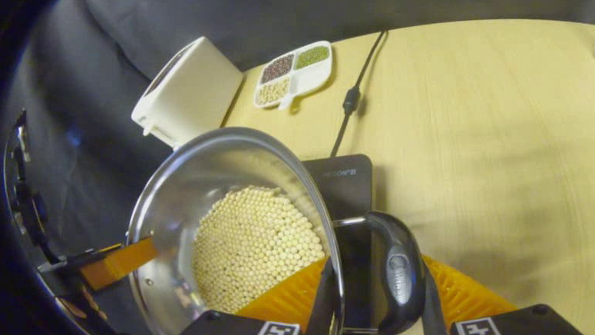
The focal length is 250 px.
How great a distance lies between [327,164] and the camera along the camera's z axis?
23.7cm

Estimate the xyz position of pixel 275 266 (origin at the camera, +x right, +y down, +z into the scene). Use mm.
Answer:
(-25, 100, 210)

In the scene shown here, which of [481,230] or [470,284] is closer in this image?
[470,284]

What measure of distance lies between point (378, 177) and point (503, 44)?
0.318 meters

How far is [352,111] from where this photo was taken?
0.297 metres

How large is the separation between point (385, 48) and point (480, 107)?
0.215 m

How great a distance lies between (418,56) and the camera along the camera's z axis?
0.315m

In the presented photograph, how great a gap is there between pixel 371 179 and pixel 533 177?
17.3 cm

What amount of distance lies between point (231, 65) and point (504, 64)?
0.511 metres

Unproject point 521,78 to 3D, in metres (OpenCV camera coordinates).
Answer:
(0.284, -0.137, 0.204)

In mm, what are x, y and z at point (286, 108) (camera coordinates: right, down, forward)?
(-21, -110, 408)

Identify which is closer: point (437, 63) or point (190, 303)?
point (190, 303)

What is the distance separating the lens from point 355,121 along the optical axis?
319mm

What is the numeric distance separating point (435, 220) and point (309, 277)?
155mm

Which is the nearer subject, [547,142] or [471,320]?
[471,320]

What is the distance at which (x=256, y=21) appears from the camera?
0.389 metres

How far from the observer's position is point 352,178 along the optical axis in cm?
21.7

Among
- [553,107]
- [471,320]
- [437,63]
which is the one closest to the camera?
[471,320]

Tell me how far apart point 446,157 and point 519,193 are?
9.3 cm

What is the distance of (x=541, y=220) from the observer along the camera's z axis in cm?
14.2

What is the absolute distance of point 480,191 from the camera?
19.3cm

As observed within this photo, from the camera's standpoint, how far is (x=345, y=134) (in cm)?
31.7

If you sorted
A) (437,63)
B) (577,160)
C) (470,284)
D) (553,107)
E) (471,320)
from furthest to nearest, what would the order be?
1. (437,63)
2. (553,107)
3. (577,160)
4. (470,284)
5. (471,320)
